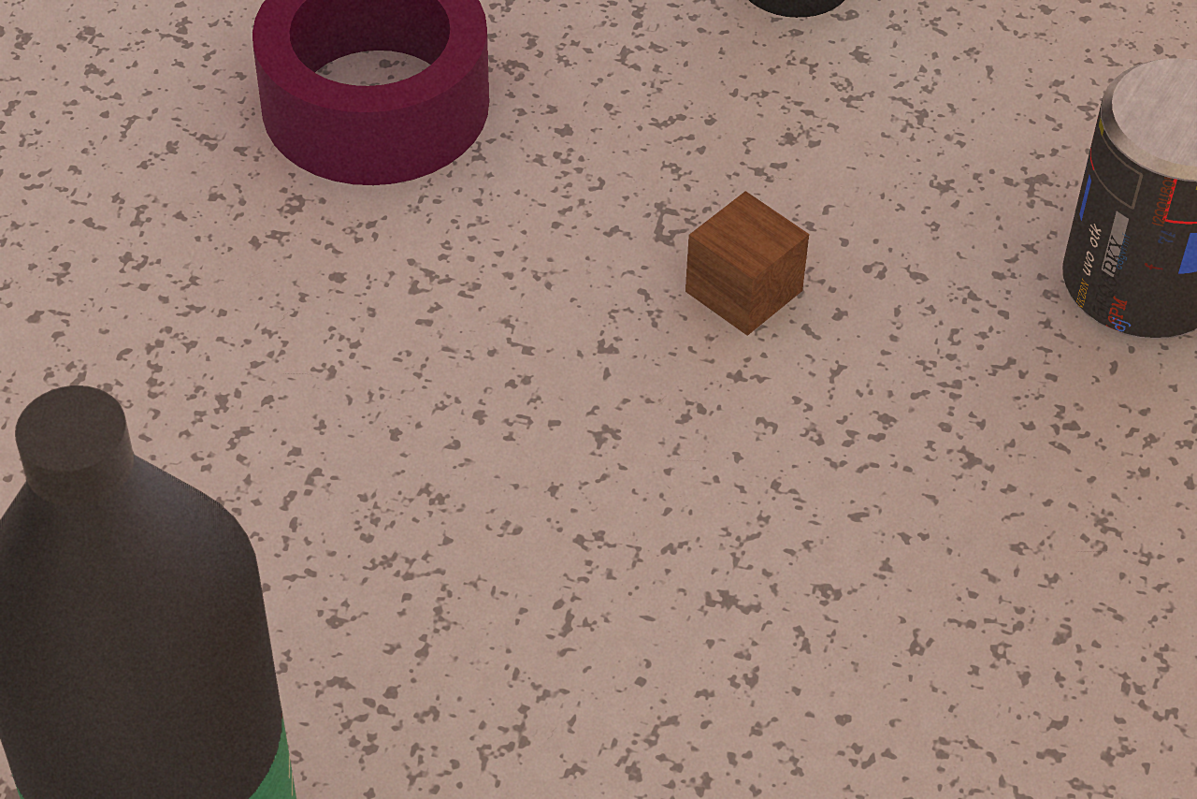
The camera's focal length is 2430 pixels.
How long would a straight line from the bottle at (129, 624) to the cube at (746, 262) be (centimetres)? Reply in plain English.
Close to 45.2cm.

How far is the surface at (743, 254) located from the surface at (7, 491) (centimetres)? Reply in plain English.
33.6cm

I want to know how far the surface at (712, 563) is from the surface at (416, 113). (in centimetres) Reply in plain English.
About 26.3cm.

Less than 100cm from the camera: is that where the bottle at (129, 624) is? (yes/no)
yes

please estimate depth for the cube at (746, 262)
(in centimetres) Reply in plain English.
The depth is 107.4cm.

